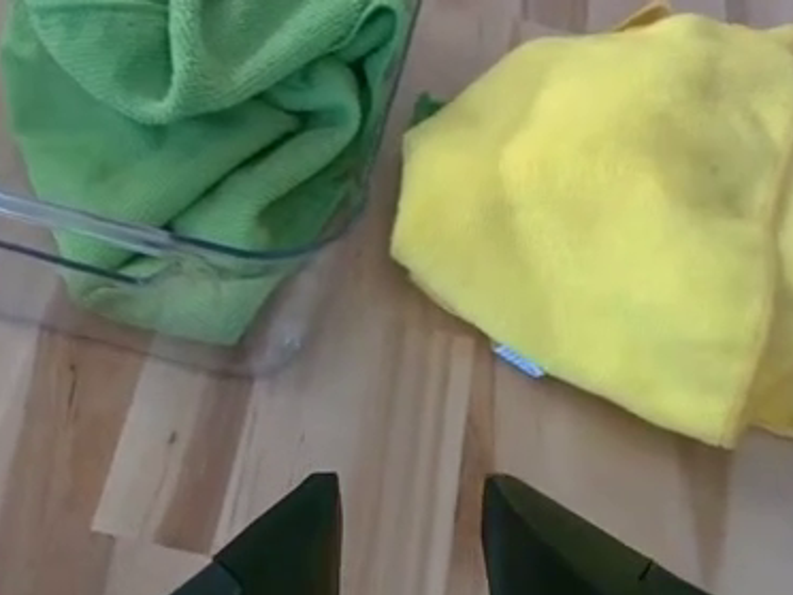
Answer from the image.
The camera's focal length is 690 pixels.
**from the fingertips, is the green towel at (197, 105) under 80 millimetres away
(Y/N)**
N

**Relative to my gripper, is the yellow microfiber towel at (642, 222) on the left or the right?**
right

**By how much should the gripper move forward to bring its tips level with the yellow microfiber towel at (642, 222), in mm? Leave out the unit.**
160

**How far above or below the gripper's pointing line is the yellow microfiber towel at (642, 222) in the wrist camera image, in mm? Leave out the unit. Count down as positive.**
-27

